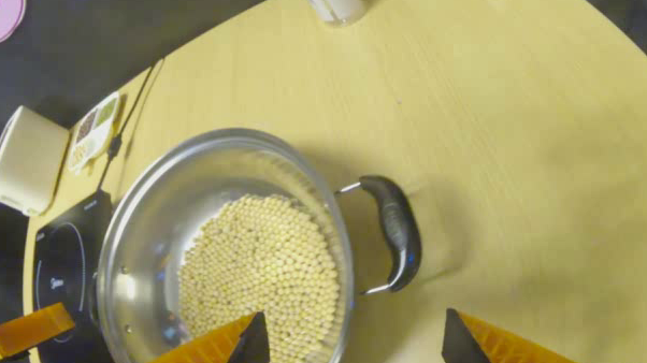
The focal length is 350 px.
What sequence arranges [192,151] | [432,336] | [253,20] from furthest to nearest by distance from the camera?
[253,20]
[192,151]
[432,336]

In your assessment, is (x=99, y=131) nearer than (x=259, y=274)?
No

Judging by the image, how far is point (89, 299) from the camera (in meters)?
0.33

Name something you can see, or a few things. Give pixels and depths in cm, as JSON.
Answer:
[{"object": "pot", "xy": [167, 206], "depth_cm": 33.1}]

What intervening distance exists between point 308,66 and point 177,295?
0.33 m

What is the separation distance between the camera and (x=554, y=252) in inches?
8.19

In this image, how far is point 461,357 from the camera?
111 millimetres

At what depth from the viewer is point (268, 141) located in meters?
0.26

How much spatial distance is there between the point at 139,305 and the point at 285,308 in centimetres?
17.0

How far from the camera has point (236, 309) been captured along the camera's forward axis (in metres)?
0.29

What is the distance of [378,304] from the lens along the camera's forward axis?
251 millimetres

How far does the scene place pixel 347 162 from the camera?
1.033ft

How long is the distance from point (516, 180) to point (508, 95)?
0.10 metres

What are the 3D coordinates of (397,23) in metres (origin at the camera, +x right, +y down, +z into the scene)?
(0.084, -0.214, 0.362)

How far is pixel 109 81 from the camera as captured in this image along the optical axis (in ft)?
1.90

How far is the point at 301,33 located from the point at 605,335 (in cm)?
49.9

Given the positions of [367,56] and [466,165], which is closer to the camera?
[466,165]

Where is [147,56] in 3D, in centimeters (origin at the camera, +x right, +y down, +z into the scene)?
(-34.0, -26.8, 55.7)
